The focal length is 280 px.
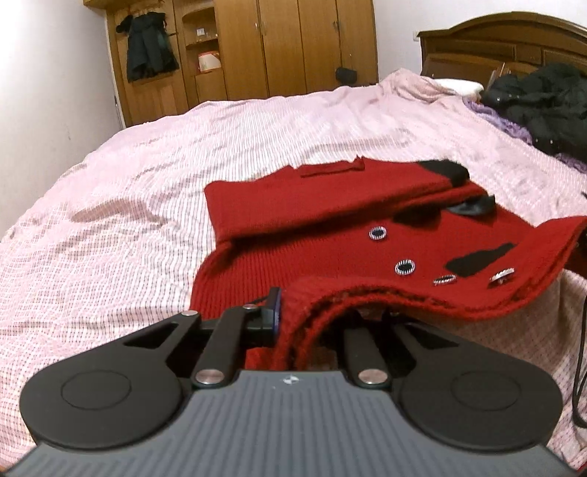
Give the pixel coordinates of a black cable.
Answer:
[581,349]

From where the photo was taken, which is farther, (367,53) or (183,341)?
(367,53)

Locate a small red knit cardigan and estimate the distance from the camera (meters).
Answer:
(329, 234), 0.327 meters

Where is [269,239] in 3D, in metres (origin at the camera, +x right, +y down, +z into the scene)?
(-0.028, 0.002, 0.323)

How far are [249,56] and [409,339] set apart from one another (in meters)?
2.81

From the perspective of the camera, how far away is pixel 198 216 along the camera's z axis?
40.4cm

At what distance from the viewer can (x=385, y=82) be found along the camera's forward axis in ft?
4.64

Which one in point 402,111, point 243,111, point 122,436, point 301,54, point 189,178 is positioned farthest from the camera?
point 301,54

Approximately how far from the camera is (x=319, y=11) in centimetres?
201.0

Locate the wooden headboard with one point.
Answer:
[496,42]

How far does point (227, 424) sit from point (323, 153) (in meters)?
0.54

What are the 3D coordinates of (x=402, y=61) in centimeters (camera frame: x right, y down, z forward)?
(97.3, -156.2, 195.5)

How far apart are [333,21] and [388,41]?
575mm

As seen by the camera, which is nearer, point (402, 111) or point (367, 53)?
point (402, 111)

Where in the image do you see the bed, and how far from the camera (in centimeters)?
(145, 175), 55.7 centimeters

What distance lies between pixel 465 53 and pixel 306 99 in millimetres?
1071

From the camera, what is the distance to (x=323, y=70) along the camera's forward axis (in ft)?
7.82

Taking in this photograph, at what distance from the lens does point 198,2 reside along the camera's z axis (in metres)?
2.10

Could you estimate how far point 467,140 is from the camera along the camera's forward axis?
1.902ft

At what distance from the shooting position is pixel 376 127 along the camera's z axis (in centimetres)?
67.4

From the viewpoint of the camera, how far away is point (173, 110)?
2.84 metres
